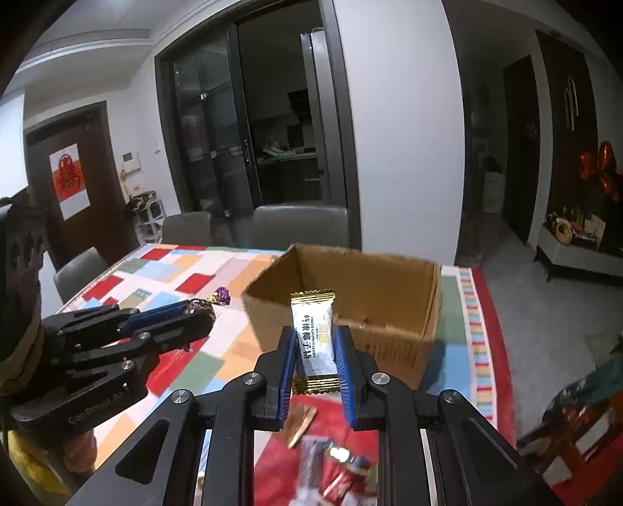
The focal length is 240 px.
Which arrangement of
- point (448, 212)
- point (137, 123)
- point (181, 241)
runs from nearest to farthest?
point (181, 241)
point (448, 212)
point (137, 123)

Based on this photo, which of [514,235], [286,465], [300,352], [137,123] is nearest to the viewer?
[300,352]

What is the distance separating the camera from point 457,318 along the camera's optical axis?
40.1cm

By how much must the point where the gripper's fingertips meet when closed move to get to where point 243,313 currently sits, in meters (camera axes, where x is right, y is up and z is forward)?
(-0.157, -0.063, 0.372)

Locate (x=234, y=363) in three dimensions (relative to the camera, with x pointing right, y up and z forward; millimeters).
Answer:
(-142, -168, 383)

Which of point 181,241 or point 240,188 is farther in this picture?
point 240,188

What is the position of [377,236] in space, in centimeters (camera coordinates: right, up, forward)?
(37.9, 19.6, 142.4)

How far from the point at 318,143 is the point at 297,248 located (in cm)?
135.6

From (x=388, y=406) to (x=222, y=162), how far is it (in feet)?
6.35

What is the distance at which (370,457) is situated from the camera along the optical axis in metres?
0.23

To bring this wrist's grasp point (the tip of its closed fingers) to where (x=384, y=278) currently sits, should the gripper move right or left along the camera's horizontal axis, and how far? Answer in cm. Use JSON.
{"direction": "right", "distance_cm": 10.3}

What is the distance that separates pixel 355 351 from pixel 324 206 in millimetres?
673

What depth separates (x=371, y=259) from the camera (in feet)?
1.14

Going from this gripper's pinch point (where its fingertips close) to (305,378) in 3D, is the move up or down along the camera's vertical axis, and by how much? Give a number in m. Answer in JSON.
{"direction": "down", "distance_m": 0.020}

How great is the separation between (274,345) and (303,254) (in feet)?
0.52

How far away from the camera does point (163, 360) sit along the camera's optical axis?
1.285 ft

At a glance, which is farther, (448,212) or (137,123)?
(137,123)

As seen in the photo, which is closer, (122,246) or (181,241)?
(181,241)

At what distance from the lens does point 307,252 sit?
395 millimetres

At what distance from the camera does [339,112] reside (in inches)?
43.02

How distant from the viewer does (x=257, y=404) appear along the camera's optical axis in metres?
0.07

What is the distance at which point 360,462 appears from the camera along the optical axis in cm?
21.0

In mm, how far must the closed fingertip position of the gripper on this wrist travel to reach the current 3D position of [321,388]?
30

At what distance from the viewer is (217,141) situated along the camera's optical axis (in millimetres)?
1543

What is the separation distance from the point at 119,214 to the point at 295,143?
290.4 centimetres

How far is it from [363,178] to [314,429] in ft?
4.11

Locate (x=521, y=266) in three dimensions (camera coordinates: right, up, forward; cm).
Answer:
(191.3, 2.0, 161.2)
